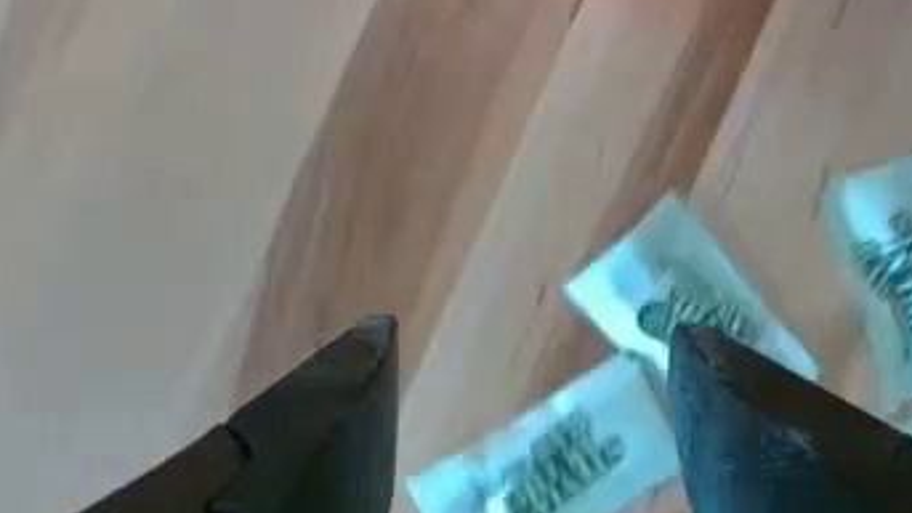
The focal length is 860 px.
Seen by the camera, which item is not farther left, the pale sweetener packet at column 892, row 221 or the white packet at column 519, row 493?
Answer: The pale sweetener packet.
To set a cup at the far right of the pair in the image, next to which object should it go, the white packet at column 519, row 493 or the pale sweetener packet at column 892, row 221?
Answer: The pale sweetener packet.
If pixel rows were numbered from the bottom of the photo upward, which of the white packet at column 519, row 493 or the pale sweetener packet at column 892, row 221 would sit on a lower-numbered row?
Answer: The white packet.
